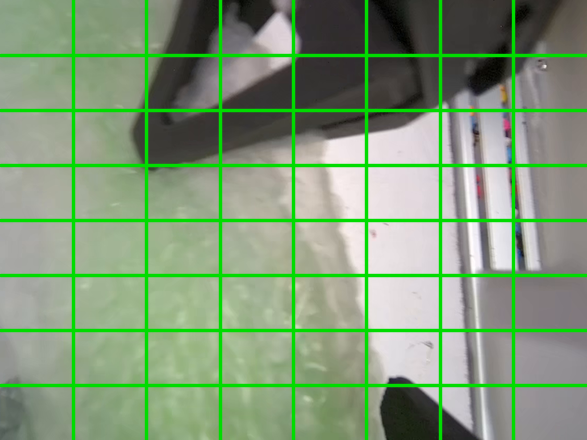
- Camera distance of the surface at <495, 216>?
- 287 mm.
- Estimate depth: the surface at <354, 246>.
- 237 mm.
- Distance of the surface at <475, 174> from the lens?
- 287 mm.
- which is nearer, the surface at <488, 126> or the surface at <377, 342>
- The surface at <377, 342>.
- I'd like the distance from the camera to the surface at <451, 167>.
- 278 mm.
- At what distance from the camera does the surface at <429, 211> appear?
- 264 mm.
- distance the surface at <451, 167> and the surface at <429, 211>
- 37 mm.
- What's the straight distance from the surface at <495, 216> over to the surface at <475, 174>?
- 30 mm.
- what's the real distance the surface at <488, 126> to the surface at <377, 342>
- 177 mm.
